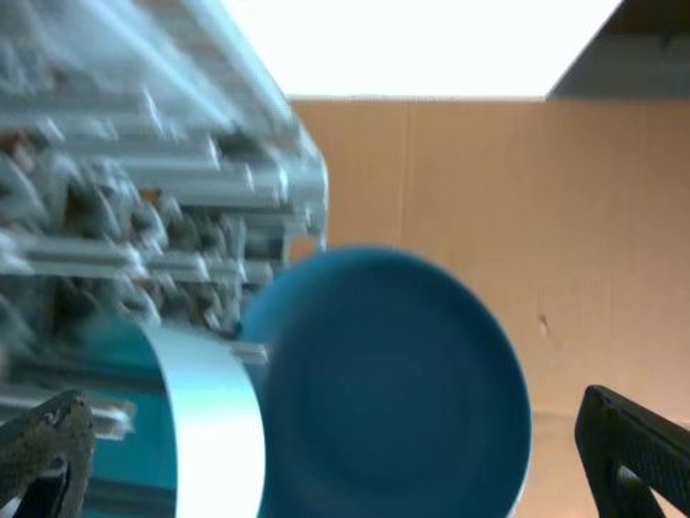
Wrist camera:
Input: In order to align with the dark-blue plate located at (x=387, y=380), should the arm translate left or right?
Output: right
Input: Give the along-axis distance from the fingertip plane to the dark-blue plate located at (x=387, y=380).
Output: 8 in
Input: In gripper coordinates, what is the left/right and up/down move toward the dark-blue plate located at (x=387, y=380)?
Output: 1 in to the right, then 6 in down
